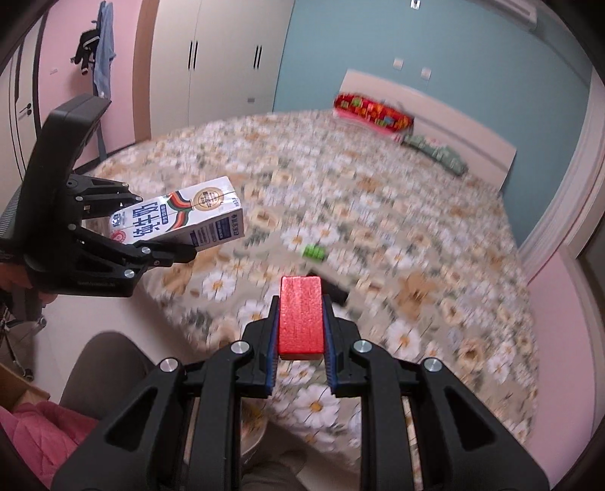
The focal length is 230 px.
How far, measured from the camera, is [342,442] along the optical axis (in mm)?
260

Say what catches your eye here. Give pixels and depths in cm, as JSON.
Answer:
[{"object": "red block", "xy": [301, 314], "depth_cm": 10.2}]

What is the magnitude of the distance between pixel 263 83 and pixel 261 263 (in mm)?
2609

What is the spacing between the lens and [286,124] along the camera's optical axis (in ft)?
4.339

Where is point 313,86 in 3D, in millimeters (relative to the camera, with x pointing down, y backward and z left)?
(-1780, -2116, -149)

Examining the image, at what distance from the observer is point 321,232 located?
572 millimetres

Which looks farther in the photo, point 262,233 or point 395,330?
point 262,233

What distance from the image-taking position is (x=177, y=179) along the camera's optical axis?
63.3cm

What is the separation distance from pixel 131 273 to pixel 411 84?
235.8cm

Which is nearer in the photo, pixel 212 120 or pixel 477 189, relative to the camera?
pixel 477 189

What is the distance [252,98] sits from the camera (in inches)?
87.31

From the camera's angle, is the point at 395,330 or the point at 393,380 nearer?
the point at 393,380

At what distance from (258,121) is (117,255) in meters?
1.384

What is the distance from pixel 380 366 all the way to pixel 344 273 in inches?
16.68

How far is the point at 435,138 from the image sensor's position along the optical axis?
5.333 feet

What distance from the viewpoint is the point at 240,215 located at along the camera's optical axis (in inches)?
7.17

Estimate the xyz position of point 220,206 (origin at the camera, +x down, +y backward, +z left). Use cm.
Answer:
(-3.3, -17.7, 6.4)

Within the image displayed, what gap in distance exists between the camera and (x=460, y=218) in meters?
0.845
